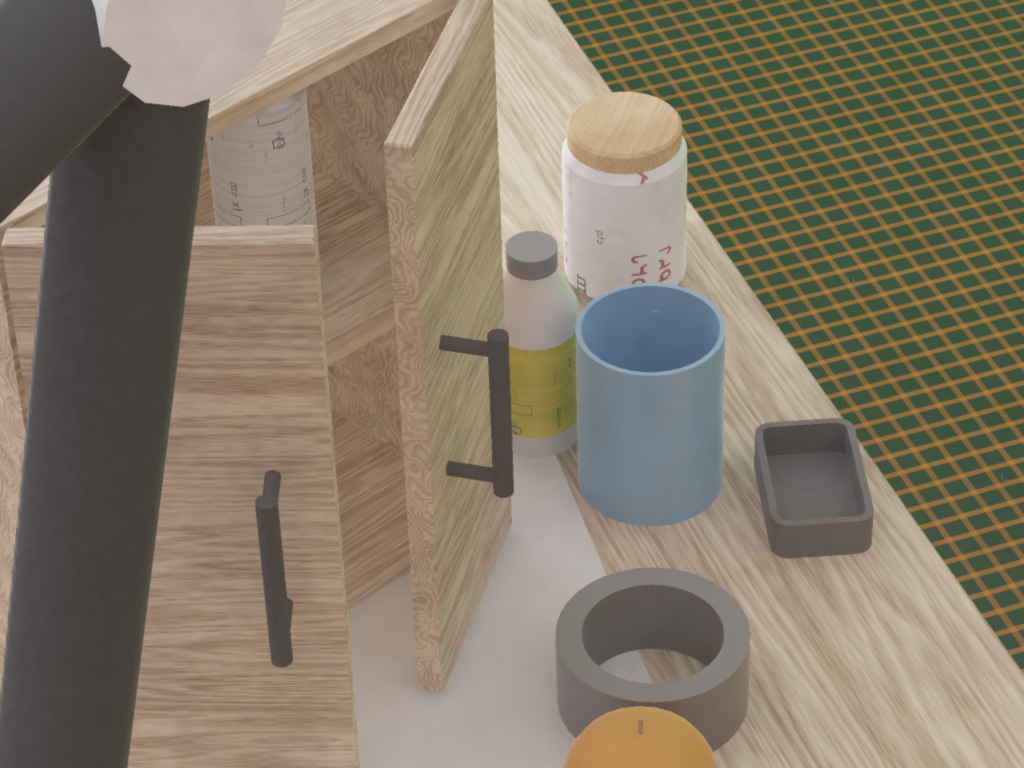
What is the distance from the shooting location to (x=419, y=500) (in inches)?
65.21

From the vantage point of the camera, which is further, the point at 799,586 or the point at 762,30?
the point at 762,30

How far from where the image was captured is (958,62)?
3821mm

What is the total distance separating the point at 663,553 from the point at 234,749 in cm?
29.8

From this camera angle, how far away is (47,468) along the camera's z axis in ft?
4.438

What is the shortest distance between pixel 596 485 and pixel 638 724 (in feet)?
0.865

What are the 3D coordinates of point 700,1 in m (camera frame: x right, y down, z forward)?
(0.231, -0.469, 3.940)

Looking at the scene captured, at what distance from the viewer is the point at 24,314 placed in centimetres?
148.8

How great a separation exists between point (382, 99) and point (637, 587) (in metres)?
0.297

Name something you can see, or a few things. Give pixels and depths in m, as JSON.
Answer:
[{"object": "mug", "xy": [650, 416], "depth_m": 1.797}]

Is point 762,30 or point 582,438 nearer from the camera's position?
point 582,438

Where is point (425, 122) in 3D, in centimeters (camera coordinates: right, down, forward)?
(-4.1, -12.5, 153.1)

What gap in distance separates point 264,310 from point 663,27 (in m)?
2.464

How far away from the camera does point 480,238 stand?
5.488 ft

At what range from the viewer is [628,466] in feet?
5.983

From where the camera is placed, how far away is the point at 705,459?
1.834 metres

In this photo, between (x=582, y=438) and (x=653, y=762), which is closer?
(x=653, y=762)

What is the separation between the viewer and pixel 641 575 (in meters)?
1.744
